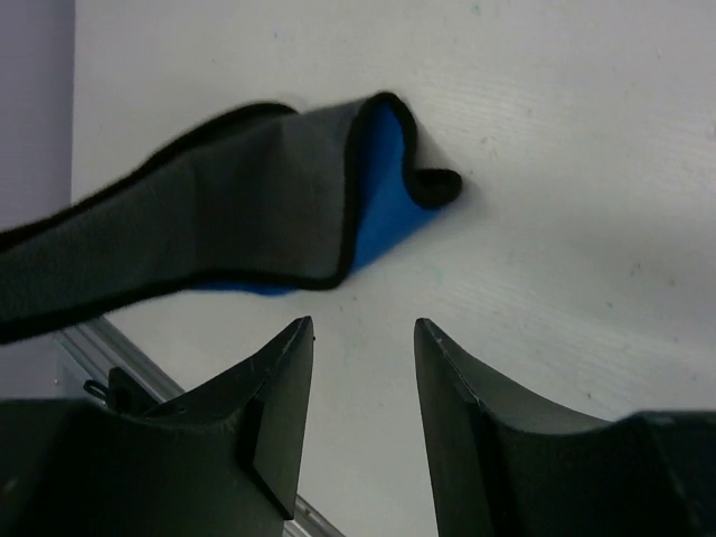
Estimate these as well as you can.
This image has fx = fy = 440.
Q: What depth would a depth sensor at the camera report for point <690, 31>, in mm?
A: 181mm
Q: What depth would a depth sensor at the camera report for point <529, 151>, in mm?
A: 225mm
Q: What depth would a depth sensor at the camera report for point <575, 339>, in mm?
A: 223mm
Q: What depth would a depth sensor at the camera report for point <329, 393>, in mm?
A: 334mm
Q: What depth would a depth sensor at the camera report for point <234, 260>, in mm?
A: 342mm
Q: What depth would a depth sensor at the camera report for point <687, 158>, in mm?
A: 187mm
